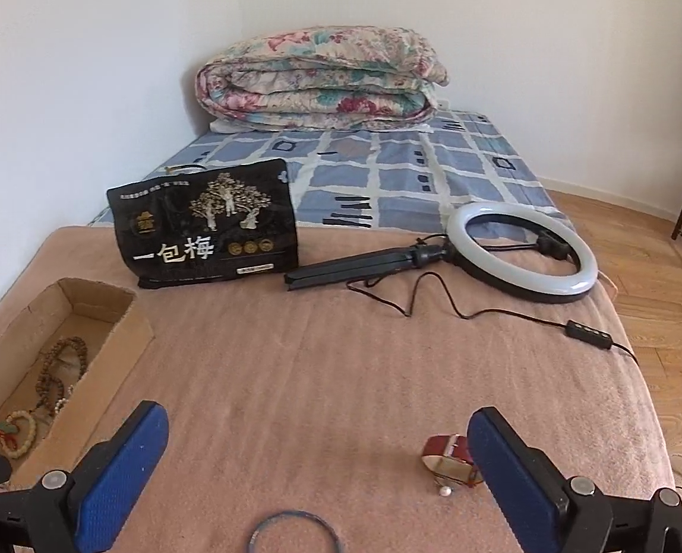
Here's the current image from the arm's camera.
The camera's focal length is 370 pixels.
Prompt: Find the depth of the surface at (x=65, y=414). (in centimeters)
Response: 23.5

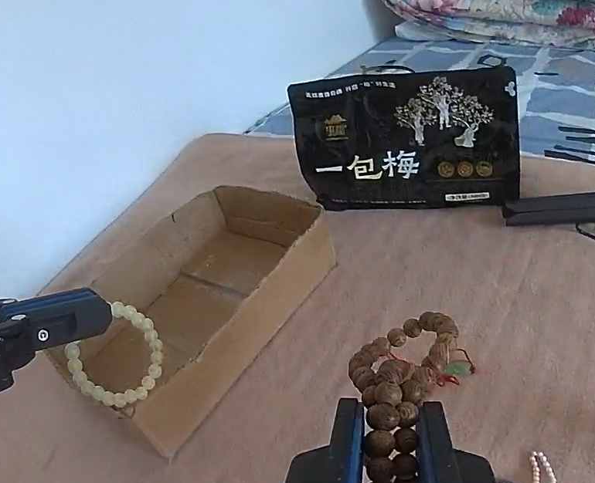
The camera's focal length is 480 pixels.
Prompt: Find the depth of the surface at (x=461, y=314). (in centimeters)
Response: 37.1

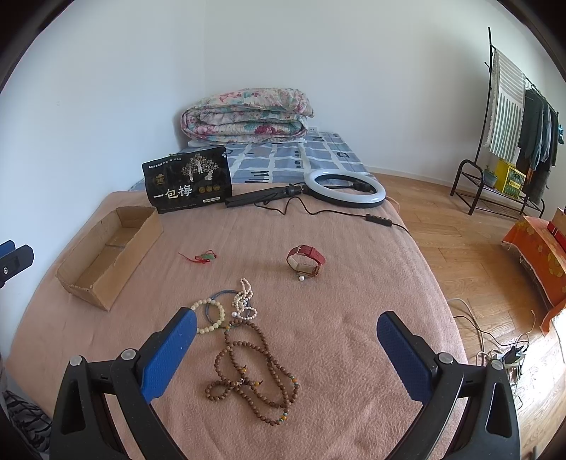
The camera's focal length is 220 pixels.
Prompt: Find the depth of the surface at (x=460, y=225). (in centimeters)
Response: 112.5

